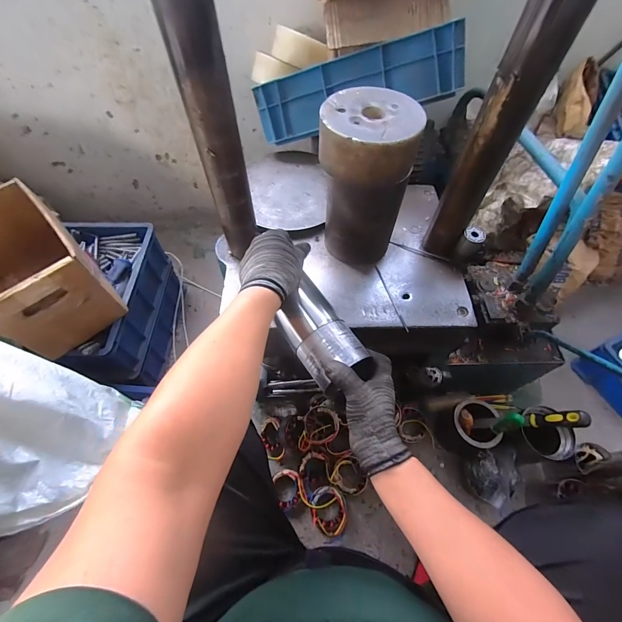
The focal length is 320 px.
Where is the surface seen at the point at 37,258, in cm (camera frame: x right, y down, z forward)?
(-69.3, -13.3, 80.7)

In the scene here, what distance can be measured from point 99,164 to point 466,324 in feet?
4.186

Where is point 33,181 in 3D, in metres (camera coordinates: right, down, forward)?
(-1.019, -0.476, 1.173)

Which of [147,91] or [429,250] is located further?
[147,91]

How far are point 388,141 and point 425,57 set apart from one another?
1.221ft

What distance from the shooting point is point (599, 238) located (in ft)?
3.214

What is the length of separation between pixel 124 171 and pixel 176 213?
0.754 feet

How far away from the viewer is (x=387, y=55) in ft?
2.082

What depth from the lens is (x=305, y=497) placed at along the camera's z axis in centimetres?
77.4

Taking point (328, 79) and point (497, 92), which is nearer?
point (497, 92)

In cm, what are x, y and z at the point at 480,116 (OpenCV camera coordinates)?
(23.3, -26.7, 43.8)

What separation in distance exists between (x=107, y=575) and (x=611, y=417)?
1194mm

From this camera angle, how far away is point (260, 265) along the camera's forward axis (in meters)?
0.456

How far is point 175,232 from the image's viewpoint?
127.7 centimetres

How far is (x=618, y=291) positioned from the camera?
115.1cm

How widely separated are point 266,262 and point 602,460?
91.4 centimetres

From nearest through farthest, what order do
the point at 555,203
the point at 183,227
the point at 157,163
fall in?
the point at 555,203 < the point at 157,163 < the point at 183,227

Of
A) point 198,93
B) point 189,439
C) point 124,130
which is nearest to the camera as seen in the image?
point 189,439

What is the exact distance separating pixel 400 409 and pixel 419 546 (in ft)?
1.731

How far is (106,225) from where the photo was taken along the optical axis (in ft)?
3.060

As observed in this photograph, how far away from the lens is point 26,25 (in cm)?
77.0

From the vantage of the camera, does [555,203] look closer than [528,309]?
Yes

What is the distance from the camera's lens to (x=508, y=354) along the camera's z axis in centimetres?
74.3
